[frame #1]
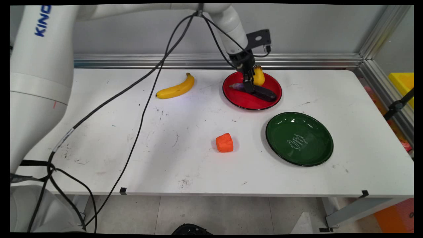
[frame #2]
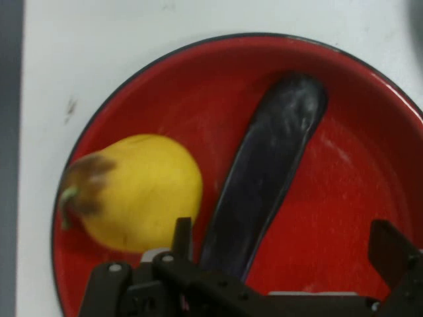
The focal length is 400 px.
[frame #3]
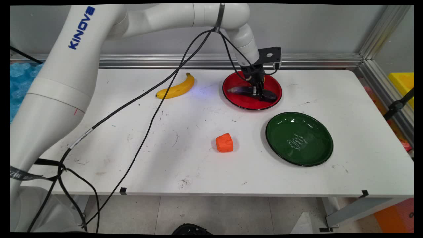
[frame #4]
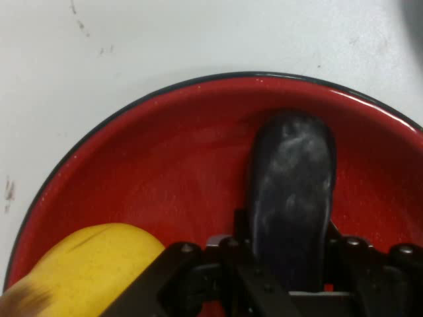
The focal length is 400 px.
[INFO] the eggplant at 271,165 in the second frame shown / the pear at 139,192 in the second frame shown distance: 9.0 cm
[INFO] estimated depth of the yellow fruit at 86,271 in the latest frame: 16.6 cm
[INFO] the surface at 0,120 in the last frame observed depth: 25.2 cm
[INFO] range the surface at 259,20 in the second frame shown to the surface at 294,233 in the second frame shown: 15.1 cm
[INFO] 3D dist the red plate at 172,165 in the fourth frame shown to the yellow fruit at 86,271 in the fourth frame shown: 7.9 cm
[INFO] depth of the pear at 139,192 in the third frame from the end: 21.8 cm
